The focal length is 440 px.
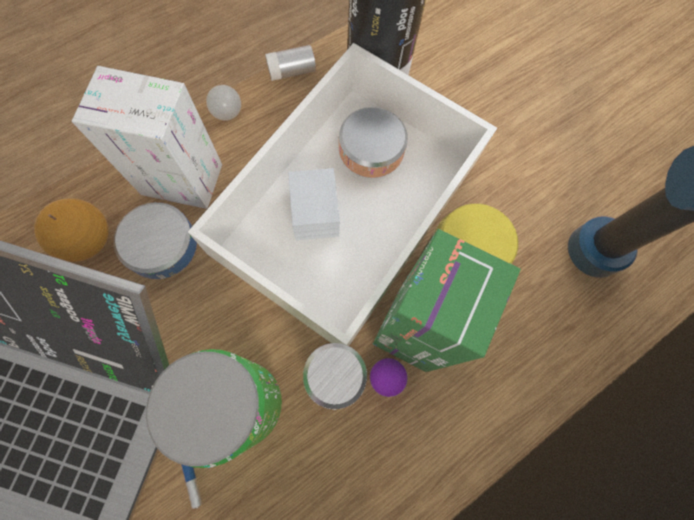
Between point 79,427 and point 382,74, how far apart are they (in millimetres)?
517

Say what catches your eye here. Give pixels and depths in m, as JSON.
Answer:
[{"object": "box", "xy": [448, 305], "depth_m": 0.315}, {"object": "can", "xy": [372, 142], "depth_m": 0.538}, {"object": "battery", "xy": [192, 486], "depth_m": 0.446}]

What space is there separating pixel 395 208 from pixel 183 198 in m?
0.26

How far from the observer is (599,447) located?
58.6cm

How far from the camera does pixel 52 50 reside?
1399 mm

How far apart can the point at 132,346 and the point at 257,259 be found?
176 millimetres

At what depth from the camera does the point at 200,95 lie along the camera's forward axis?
4.486ft

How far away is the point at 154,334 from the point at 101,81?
0.803ft

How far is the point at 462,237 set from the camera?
0.43 metres

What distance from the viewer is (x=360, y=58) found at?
0.54m

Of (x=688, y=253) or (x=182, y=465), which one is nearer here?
(x=182, y=465)

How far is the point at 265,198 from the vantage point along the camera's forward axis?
55.0 cm

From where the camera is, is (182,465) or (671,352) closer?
(182,465)

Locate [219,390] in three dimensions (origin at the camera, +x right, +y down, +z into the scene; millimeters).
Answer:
(-97, 99, 338)

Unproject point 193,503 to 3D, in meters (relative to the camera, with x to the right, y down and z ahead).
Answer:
(-0.153, 0.243, 0.442)

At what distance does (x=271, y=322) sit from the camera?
1.666ft

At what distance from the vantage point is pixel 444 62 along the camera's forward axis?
623mm

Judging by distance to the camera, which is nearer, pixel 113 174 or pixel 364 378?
pixel 364 378
